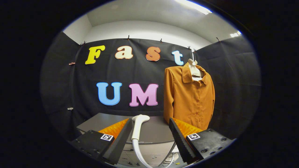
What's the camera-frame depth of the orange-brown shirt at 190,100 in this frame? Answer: approx. 418mm
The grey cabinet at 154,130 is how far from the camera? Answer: approx. 383mm
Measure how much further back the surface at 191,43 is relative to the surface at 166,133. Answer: approx. 878mm
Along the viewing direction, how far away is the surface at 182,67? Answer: approx. 455mm
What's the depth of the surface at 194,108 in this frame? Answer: approx. 411mm
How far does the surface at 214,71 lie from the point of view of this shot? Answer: approx. 785mm
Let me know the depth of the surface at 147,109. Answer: approx. 993mm
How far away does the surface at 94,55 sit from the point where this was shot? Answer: approx. 769mm
